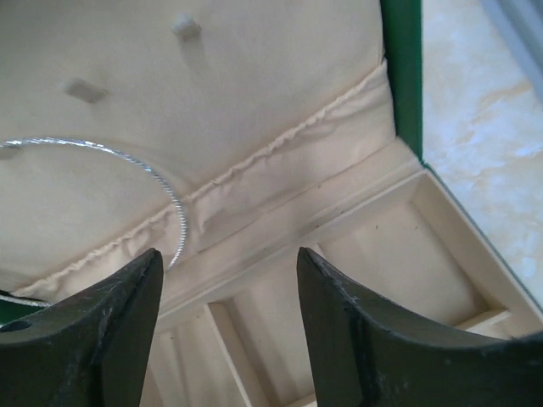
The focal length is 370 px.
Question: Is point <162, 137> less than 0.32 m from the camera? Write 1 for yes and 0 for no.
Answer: 1

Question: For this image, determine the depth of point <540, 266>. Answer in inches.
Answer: 9.2 in.

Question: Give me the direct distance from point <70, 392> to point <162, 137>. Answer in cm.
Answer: 10.7 cm.

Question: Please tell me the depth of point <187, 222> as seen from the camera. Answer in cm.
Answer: 18.9 cm.

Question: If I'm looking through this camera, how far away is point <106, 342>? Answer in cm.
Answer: 8.0 cm.

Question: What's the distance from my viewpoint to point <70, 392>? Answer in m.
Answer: 0.063 m.

